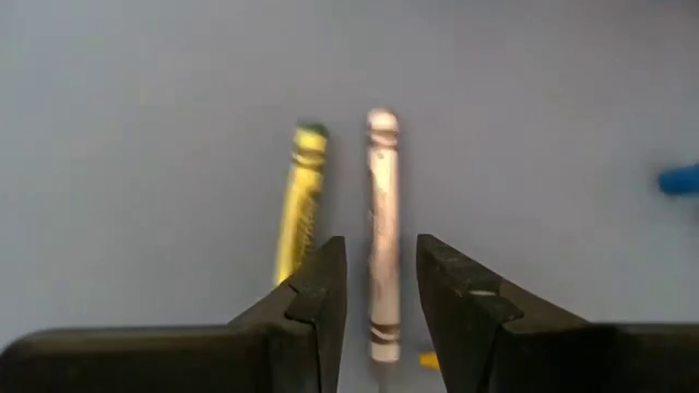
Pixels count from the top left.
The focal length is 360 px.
Prompt: How far ahead along the tool axis is the pale crayon seen at column 381, row 219 from the TCP? In mm, please. Digits only.
Response: 5

Prompt: Is the yellow crayon seen at column 297, row 207 sitting left or right of the fingertips?
Response: left

Prompt: Calculate the gripper-frame translation, excluding approach, that aligns the gripper with the pale crayon seen at column 381, row 219. In mm, please. Digits only. Count right and down as positive.
Response: -1, -10

Prompt: Using the camera on my hand, how far up or down is the yellow crayon seen at column 297, row 207 from where I point? In mm, please. Digits only. Use signs: + is down.
Response: -14

